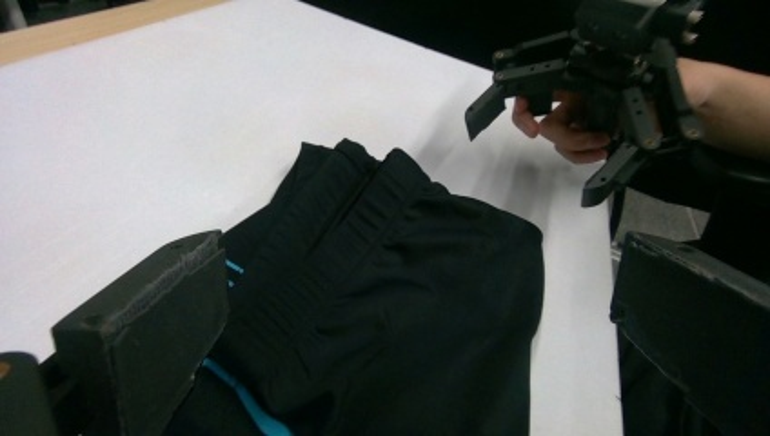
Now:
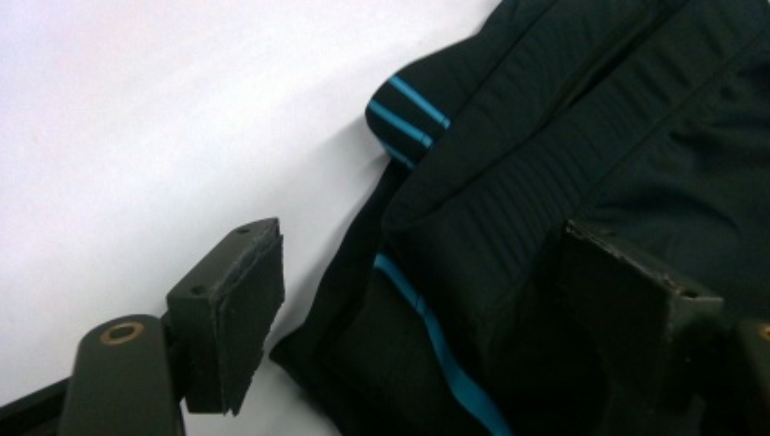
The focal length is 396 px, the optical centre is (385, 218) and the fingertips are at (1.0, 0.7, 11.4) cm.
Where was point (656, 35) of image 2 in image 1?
[364, 193]
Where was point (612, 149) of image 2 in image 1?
[348, 262]
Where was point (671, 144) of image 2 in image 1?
[383, 252]
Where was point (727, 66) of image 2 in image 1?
[403, 204]
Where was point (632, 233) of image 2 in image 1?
[367, 308]
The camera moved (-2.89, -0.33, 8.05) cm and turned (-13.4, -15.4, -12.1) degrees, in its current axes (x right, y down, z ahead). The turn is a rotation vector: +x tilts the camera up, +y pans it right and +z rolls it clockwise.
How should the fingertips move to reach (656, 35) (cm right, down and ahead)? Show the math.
In image 1: (364, 193)
Lens distortion: small
With the camera's turn undone = (364, 193) rotated by (13.4, 15.4, 12.1) degrees = (490, 103)
Parallax in x = 490 - 656 = -166 px
Pixels from centre = 490 - 385 = 105 px
Depth = (focal length · move right - pixels from centre · move ahead) / parallax = (396 · (-2.89) - 105 · 8.05) / (-166) = (-1144.44 - 845.25) / (-166) = -1989.69 / (-166) = 12.0 cm
Right of the camera ≈ 8.4 cm
Down from the camera ≈ -5.6 cm
Offset = (right, down, depth) - fingertips = (8.4, -5.6, 12.0) - (1.0, 0.7, 11.4) = (7.4, -6.3, 0.6) cm
If I closed now, would that point be between the fingertips? no
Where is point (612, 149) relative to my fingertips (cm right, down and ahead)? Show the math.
In image 1: (348, 262)
Lens distortion: small
With the camera's turn undone = (348, 262) rotated by (13.4, 15.4, 12.1) degrees = (456, 172)
Parallax in x = 456 - 612 = -156 px
Pixels from centre = 456 - 385 = 71 px
Depth = (focal length · move right - pixels from centre · move ahead) / parallax = (396 · (-2.89) - 71 · 8.05) / (-156) = (-1144.44 - 571.55) / (-156) = -1715.99 / (-156) = 11.0 cm
Right of the camera = (x - centre x) · depth / focal length = (612 - 385) · 11.0 / 396 = 6.3 cm
Down from the camera = (y - centre y) · depth / focal length = (149 - 218) · 11.0 / 396 = -1.9 cm
Offset = (right, down, depth) - fingertips = (6.3, -1.9, 11.0) - (1.0, 0.7, 11.4) = (5.3, -2.6, -0.4) cm
If I closed now, would that point be between the fingertips? no
